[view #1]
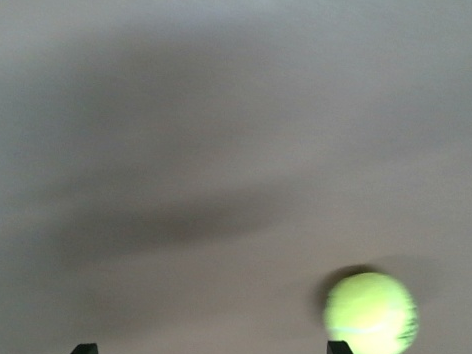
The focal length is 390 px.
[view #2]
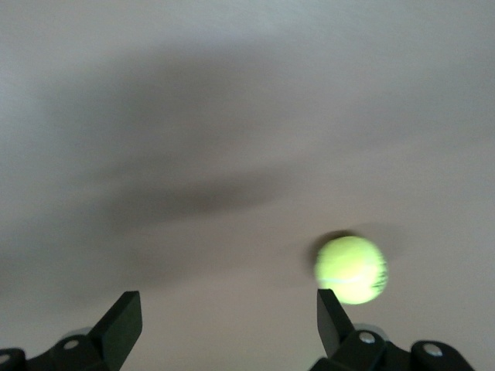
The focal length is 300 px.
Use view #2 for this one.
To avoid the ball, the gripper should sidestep left.
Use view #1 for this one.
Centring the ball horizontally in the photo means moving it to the left.
